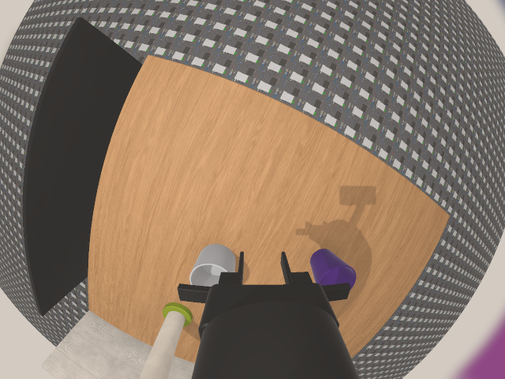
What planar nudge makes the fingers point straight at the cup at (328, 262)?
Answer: 15.4 centimetres to the right, 14.4 centimetres down
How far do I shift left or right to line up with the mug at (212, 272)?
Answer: 10.8 centimetres to the left
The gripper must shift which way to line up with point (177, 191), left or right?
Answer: left
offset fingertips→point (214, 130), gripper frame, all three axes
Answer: 9.1 centimetres to the left, 12.8 centimetres up, 29.9 centimetres forward
